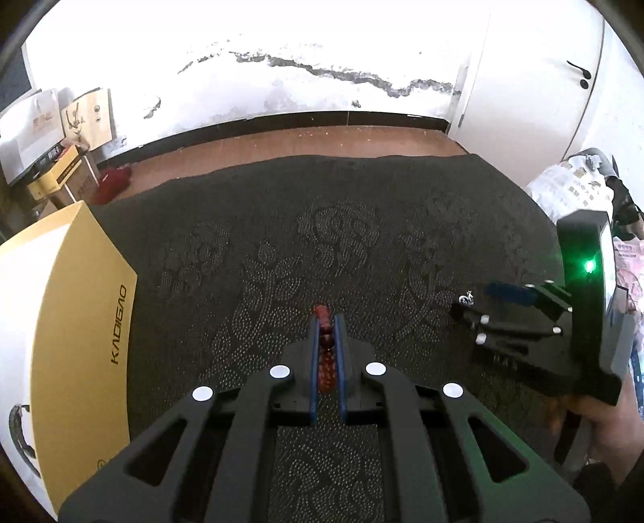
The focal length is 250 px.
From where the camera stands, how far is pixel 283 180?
30.6 centimetres

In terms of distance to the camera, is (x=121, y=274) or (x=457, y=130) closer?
(x=121, y=274)

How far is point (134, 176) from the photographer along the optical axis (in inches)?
41.61

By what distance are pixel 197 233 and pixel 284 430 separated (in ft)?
0.696

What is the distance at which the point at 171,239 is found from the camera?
23.8cm

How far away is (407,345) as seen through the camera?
18.8 cm

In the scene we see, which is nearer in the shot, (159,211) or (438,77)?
(159,211)

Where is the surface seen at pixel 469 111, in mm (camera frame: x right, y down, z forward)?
(999, -1020, 1234)

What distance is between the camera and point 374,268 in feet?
0.759

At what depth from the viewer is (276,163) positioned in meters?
0.330

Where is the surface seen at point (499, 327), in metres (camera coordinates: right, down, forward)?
(0.132, 0.050, 0.145)

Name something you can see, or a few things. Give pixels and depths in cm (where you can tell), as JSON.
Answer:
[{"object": "dark patterned cloth", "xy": [362, 225], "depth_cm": 26.4}, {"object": "jewel", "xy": [467, 299], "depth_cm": 21.3}, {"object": "red bead bracelet", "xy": [325, 346]}]

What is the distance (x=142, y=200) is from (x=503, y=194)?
588 mm

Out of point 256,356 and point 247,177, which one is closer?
point 256,356

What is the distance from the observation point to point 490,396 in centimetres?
15.6

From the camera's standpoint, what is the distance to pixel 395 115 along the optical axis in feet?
4.601

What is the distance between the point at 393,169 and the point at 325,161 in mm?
102

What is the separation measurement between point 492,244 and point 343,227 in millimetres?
197
